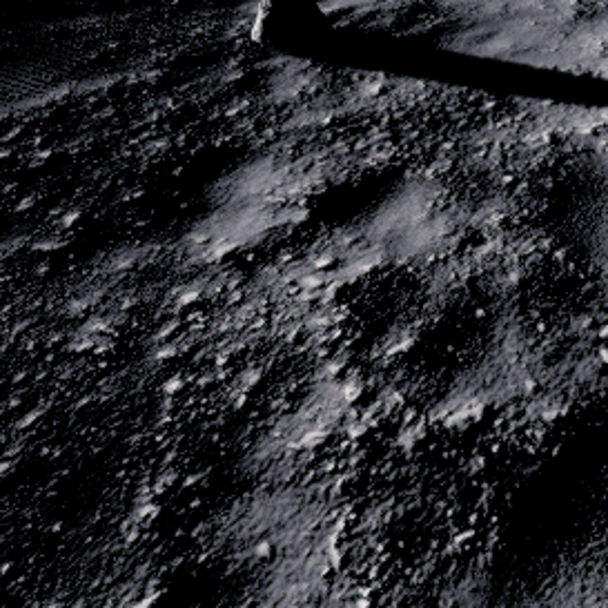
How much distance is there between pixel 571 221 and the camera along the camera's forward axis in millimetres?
3601

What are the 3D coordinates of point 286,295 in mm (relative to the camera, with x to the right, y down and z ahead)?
(-84, -68, 3422)

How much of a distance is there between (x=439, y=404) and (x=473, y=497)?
396 millimetres

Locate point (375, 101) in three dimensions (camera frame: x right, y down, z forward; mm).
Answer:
(512, -1455, 4911)

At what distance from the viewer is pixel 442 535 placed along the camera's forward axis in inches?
97.0

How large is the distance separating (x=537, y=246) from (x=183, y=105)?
114 inches

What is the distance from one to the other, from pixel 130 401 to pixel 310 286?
97 cm

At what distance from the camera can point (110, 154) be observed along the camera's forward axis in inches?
181

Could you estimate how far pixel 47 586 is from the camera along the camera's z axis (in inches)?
97.6

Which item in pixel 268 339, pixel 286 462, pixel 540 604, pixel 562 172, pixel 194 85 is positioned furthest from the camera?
pixel 194 85

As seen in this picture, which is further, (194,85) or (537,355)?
(194,85)

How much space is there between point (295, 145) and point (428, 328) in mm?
1862

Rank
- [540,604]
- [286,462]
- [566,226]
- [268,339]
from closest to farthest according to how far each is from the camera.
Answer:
1. [540,604]
2. [286,462]
3. [268,339]
4. [566,226]

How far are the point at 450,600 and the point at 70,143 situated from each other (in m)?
3.70

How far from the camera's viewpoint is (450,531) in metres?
2.47

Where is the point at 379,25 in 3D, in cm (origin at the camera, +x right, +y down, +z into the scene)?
(70, -253, 611)

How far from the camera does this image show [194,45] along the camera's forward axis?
6.15 m

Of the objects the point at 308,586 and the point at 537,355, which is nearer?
the point at 308,586

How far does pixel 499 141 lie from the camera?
14.1 feet

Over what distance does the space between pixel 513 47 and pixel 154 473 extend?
4.32m

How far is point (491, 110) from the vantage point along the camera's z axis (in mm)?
4623

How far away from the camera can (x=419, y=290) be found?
3.35 m

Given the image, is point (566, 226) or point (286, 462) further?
point (566, 226)
